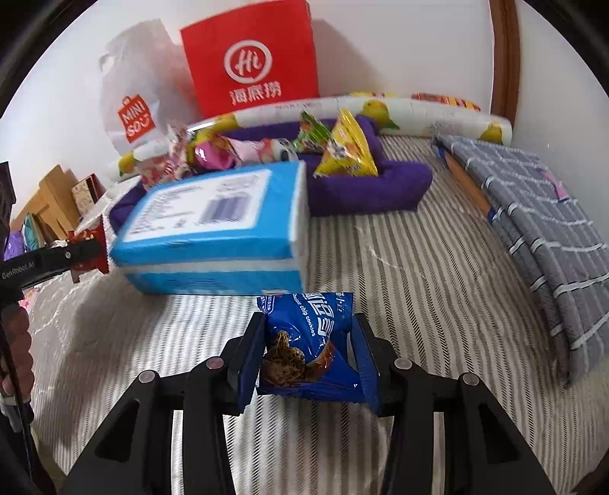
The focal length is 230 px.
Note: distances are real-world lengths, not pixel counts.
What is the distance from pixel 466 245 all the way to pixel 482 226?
43mm

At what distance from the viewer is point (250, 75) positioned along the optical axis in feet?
1.008

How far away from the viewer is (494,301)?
135 mm

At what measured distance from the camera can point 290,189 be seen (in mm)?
144

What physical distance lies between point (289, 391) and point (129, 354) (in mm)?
142

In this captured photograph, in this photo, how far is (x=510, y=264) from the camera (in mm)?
153

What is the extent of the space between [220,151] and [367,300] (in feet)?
0.901

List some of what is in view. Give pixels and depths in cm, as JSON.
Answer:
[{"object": "blue packet", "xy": [308, 342], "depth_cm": 10.4}, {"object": "blue tissue pack", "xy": [220, 228], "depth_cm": 12.7}]

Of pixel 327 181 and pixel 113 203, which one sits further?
pixel 113 203

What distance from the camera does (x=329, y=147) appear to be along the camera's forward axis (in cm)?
20.5

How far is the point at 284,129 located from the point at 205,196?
246 millimetres

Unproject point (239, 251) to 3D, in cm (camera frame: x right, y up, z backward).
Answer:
(-3.9, 0.4, -12.8)

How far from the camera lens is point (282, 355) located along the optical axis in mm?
102

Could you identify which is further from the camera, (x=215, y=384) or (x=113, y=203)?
(x=113, y=203)

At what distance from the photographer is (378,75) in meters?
0.386

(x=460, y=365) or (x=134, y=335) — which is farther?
(x=134, y=335)

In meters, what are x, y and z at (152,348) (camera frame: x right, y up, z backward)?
(-0.119, -0.068, -0.139)

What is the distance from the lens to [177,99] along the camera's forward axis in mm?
327
